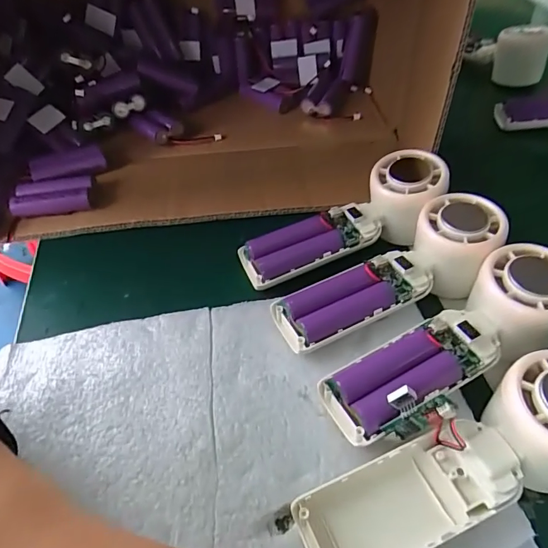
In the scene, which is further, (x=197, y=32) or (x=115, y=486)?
(x=197, y=32)

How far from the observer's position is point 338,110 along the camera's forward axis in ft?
1.568

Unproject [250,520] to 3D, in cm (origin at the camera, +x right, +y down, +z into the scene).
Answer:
(-1.2, 12.3, 21.7)

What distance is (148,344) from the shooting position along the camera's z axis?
0.287 metres

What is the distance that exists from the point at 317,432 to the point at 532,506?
115 millimetres

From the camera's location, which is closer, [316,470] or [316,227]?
[316,470]

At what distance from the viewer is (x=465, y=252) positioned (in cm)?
28.1

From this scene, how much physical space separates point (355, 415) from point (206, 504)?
89mm

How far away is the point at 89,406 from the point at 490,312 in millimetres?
246

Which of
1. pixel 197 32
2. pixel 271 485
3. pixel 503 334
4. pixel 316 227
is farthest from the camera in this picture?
pixel 197 32

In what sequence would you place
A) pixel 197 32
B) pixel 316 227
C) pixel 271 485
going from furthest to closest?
pixel 197 32, pixel 316 227, pixel 271 485

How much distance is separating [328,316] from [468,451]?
0.343ft

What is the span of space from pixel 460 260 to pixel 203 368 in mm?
180

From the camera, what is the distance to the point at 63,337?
0.297 m

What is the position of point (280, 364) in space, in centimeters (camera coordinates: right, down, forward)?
(0.4, 5.7, 27.3)

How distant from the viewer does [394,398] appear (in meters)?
0.223

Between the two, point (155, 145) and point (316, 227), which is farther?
point (155, 145)

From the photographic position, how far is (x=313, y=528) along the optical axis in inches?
8.18

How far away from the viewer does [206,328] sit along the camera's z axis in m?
0.291

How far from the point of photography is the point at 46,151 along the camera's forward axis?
41.7cm

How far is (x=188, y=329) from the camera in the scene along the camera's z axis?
0.292 m

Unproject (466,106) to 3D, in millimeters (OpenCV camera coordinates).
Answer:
(258, -224, 586)

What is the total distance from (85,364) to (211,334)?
0.082 metres
